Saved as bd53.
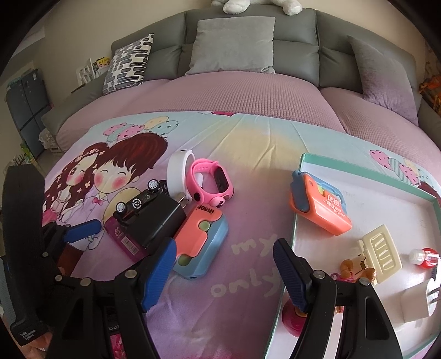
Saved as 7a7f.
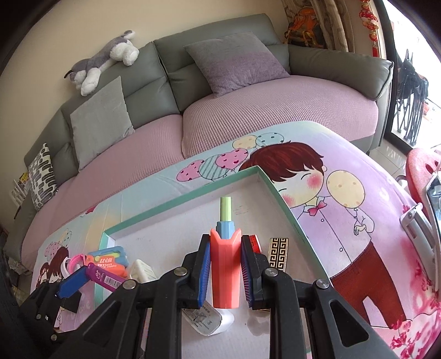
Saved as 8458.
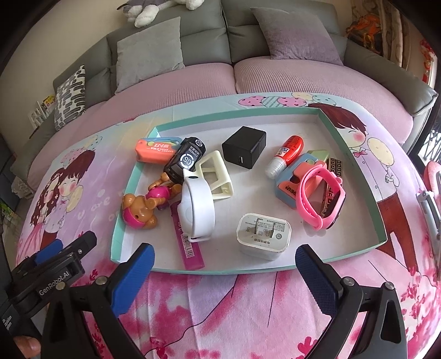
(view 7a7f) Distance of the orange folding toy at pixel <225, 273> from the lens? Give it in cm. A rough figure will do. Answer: 10
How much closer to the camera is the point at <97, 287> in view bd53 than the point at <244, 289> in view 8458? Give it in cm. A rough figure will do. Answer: 8
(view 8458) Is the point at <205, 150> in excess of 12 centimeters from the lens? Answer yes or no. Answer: yes
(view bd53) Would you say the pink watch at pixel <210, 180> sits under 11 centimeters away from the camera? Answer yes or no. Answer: no
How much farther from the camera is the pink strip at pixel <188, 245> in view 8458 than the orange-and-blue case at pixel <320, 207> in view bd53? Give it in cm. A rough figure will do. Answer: 5
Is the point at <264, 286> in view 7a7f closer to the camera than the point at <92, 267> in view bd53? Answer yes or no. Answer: yes
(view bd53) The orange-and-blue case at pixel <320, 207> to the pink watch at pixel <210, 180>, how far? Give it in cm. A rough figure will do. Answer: 13
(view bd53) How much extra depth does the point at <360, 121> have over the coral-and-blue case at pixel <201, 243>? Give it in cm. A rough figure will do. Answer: 18
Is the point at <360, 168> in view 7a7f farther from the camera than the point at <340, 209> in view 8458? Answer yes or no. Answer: yes
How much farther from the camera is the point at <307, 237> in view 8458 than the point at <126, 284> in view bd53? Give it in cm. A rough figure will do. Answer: 9
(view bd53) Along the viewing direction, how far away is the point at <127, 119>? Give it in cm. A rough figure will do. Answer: 37
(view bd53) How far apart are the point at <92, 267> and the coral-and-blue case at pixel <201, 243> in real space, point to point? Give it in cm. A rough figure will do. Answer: 14
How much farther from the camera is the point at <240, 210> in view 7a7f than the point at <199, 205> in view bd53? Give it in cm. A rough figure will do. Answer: 7
